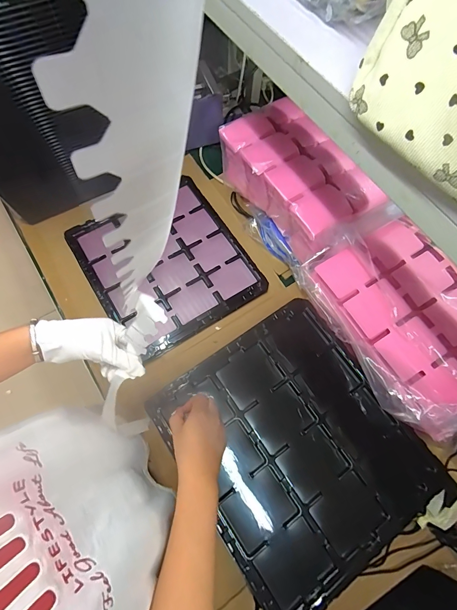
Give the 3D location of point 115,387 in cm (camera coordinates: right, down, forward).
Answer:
(-15.8, 11.4, 45.0)

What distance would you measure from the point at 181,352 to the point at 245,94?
0.669 metres

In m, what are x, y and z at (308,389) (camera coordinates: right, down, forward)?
(0.136, 0.142, 0.544)

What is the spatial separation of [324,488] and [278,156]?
56.7 cm

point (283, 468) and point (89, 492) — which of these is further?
point (283, 468)

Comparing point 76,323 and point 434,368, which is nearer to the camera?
point 76,323

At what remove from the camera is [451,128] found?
0.224 metres

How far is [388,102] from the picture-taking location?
252 millimetres

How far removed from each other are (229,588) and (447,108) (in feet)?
2.302

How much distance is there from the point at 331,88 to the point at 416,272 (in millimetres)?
375

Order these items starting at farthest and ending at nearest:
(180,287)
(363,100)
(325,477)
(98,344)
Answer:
(180,287), (325,477), (98,344), (363,100)

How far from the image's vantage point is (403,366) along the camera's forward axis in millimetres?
509

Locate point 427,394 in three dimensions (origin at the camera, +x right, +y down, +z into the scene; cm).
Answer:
(30.5, 13.6, 49.3)

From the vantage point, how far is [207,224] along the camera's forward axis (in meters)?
0.774

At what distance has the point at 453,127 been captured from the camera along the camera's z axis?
0.733 feet

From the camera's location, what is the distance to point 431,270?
56.2 cm

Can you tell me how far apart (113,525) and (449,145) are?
44.1 cm

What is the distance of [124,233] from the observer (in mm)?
115

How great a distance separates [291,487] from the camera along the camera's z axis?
1.606 feet

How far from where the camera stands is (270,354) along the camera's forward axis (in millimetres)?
559

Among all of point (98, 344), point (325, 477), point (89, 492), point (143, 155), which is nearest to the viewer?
point (143, 155)

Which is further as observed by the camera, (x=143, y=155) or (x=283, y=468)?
(x=283, y=468)

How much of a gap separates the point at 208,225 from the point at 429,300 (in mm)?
486
